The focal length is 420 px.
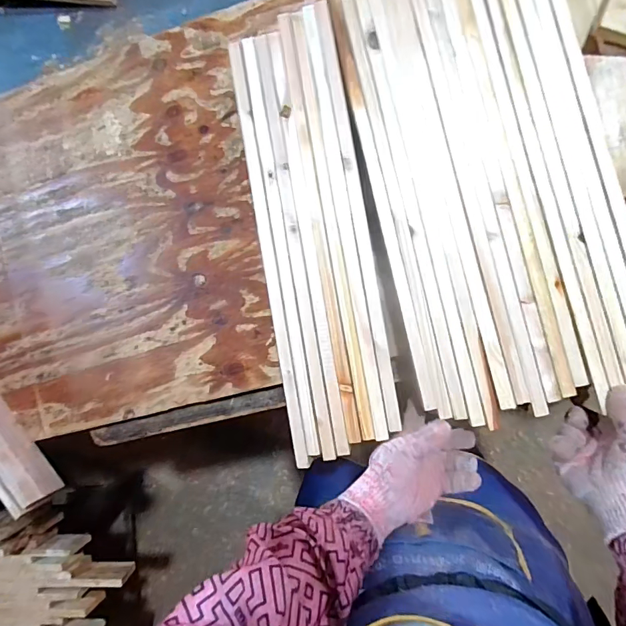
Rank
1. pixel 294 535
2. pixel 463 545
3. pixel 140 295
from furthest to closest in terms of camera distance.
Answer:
pixel 140 295 > pixel 463 545 > pixel 294 535

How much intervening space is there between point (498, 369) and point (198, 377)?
0.376 m

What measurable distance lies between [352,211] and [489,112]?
0.181 meters

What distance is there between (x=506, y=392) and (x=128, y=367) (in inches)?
19.16

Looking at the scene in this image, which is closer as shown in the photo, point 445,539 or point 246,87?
point 445,539

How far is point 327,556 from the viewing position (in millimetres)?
370

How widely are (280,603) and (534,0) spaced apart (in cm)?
62.5

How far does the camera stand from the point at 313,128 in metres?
0.489

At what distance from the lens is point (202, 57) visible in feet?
1.885

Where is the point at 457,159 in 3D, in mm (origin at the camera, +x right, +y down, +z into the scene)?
(160, -170, 463)

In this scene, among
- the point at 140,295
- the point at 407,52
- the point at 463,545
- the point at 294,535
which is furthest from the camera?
the point at 140,295

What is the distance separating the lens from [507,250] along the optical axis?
45.5cm

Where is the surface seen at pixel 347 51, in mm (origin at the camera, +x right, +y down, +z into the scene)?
(40, -302, 484)

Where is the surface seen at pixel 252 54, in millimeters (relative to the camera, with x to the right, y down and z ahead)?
(-72, -308, 500)

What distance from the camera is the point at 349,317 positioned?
1.583ft

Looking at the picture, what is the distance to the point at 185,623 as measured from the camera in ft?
1.047

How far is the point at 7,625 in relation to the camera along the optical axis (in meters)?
0.802

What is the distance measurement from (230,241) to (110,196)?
0.190 metres

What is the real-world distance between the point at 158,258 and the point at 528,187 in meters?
0.471

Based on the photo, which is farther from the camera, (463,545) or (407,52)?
(407,52)

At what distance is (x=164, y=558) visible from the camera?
125.6cm

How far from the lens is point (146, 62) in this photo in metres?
0.583
